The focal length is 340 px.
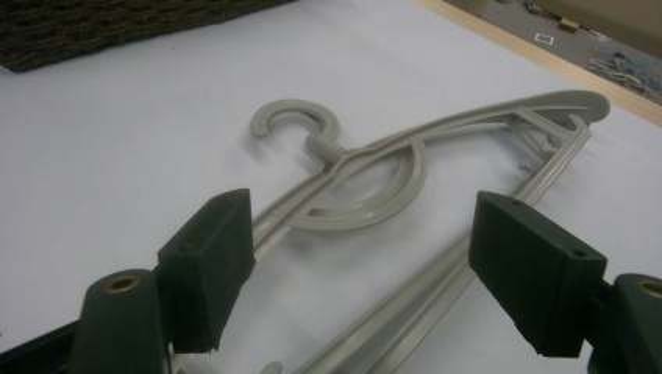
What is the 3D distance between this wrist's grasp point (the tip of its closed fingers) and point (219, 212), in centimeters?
4.6

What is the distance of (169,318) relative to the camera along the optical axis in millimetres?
69

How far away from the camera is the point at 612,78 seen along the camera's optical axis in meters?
1.694

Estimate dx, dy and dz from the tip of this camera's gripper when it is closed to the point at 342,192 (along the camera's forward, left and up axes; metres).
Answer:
(0.126, 0.000, 0.005)

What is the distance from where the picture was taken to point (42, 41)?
275 millimetres

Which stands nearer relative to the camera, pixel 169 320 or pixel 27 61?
pixel 169 320

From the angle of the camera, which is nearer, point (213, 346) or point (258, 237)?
point (213, 346)

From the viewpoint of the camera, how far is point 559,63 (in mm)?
434

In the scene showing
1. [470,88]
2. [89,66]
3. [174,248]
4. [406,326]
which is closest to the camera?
[174,248]

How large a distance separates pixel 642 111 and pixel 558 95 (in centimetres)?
19.7

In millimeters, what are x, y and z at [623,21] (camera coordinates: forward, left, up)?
(1235, -1076, 614)

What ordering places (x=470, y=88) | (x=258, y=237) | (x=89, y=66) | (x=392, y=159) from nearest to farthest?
(x=258, y=237)
(x=392, y=159)
(x=89, y=66)
(x=470, y=88)

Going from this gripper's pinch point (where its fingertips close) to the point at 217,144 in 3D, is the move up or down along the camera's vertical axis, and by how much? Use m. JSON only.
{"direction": "up", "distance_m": 0.042}

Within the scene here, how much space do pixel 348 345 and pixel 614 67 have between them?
2.275m

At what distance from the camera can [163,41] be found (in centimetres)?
33.0

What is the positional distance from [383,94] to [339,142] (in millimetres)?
82

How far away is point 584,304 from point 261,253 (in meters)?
0.161

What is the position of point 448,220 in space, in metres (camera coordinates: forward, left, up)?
(0.233, -0.082, -0.022)

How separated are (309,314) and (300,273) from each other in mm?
24

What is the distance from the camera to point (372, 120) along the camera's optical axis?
29.0 cm

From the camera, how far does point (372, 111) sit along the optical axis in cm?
29.8

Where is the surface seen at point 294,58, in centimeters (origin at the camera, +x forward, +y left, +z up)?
(33.7, 3.5, 13.0)

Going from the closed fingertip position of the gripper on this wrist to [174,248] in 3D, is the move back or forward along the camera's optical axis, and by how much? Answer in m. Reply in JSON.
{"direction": "back", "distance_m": 0.044}

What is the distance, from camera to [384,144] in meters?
0.246

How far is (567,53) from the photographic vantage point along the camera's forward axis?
182.6 centimetres

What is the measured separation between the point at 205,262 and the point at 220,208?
2.1 centimetres

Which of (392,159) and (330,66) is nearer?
(392,159)
